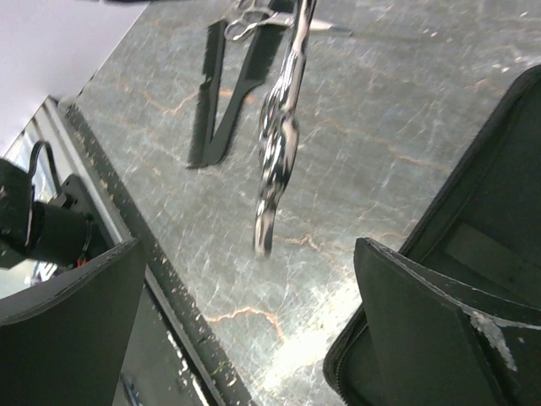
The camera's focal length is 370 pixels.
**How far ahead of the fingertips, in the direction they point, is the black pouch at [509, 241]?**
About 2.8 centimeters.

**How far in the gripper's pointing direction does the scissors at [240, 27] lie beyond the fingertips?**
About 32.0 centimeters.

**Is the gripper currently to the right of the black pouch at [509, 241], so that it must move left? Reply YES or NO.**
NO.

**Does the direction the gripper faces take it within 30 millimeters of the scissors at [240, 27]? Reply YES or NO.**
NO.

